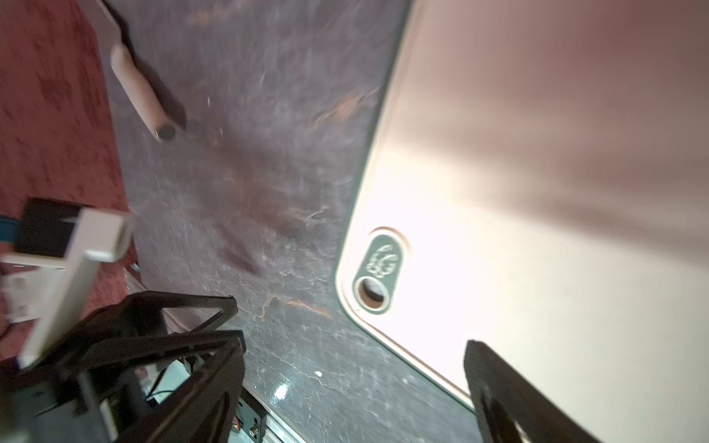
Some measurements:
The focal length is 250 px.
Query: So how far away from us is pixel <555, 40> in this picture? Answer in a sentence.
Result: From the viewpoint of this photo, pixel <555, 40> is 108 millimeters away.
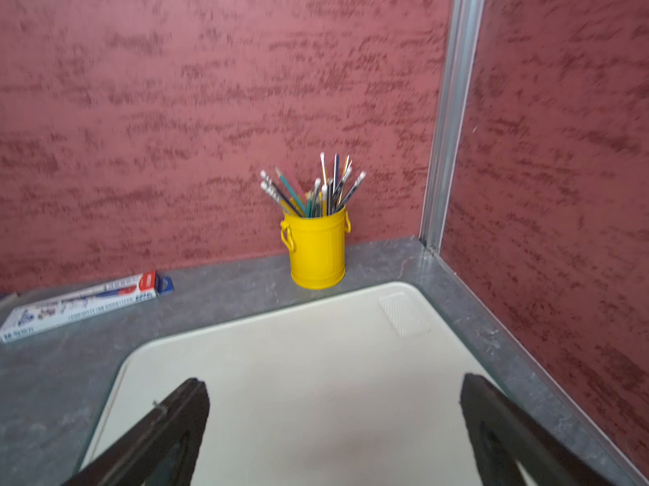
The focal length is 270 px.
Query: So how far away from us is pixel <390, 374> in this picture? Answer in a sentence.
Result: From the viewpoint of this photo, pixel <390, 374> is 309 millimeters away.
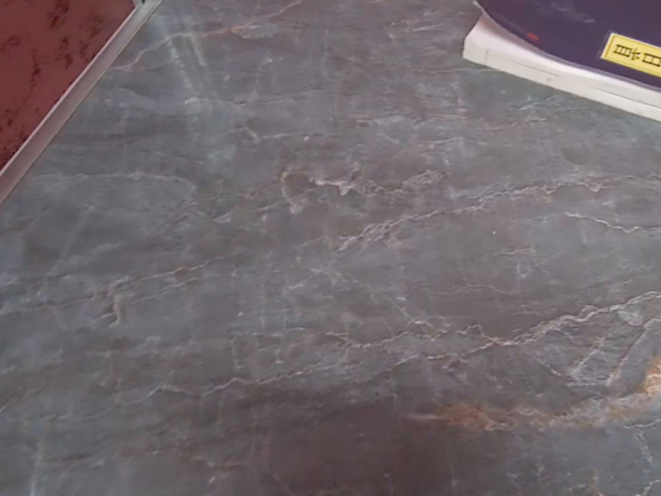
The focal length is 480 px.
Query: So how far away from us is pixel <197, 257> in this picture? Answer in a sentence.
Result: From the viewpoint of this photo, pixel <197, 257> is 233 millimeters away.
